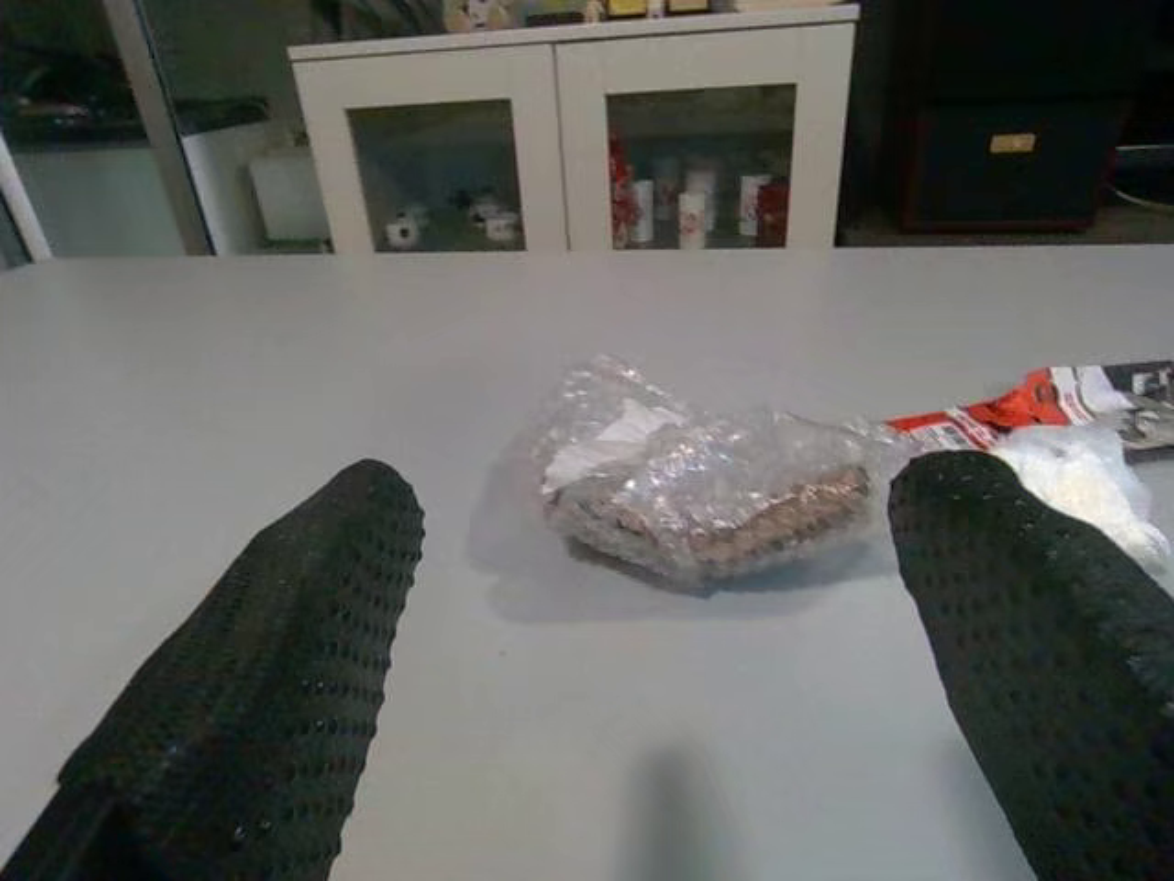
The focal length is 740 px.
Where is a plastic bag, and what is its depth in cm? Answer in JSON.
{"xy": [686, 494], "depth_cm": 23.1}
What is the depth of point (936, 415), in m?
0.334
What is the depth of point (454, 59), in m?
0.905
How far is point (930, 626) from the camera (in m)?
0.090
